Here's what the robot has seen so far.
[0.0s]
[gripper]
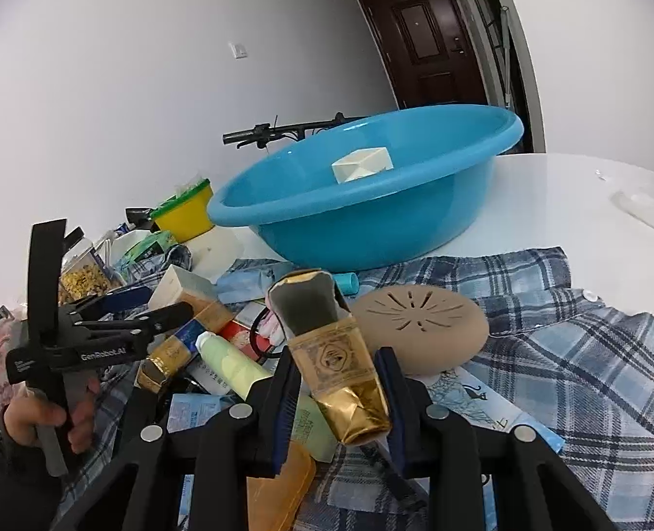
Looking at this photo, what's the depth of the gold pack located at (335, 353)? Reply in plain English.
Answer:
Estimated at 0.090 m.
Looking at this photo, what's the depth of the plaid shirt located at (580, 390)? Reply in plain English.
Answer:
Close to 0.098 m.
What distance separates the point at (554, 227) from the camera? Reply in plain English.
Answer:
Somewhere near 0.218 m.
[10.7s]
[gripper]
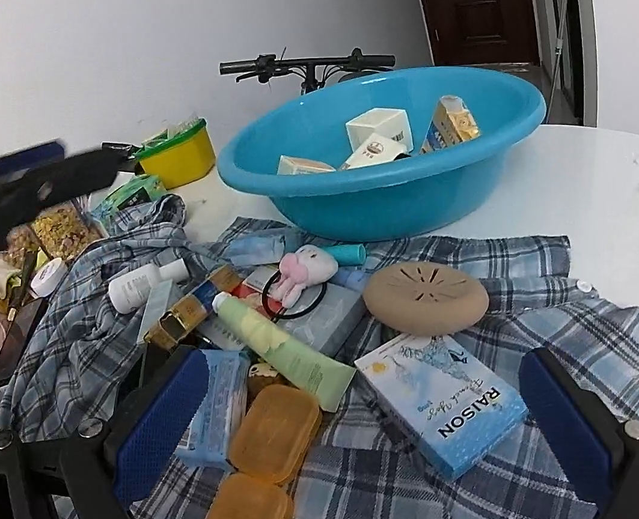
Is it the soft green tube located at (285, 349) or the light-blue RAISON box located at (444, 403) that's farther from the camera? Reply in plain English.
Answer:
the soft green tube
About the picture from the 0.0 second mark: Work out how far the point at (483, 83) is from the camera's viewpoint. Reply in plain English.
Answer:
Around 2.934 m.
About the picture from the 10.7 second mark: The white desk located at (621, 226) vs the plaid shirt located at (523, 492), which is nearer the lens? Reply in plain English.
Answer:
Should be the plaid shirt.
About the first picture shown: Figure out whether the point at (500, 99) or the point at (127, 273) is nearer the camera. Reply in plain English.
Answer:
the point at (127, 273)
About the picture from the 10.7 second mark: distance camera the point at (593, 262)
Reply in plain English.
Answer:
Approximately 0.234 m.
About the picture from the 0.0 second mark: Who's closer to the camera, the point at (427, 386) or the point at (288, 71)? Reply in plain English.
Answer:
The nearer one is the point at (427, 386).
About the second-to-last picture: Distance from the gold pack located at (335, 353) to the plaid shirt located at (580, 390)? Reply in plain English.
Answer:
approx 0.126 m
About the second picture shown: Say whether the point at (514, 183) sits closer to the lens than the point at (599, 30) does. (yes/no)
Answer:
yes
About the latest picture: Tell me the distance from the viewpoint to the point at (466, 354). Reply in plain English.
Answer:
Around 0.194 m.
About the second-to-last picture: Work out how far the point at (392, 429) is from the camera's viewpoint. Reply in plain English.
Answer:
The point at (392, 429) sits about 0.075 m away.
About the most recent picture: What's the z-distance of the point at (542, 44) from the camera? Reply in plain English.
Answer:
2.716 m.
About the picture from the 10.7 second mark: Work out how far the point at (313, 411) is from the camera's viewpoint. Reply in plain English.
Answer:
It's roughly 0.203 m from the lens.
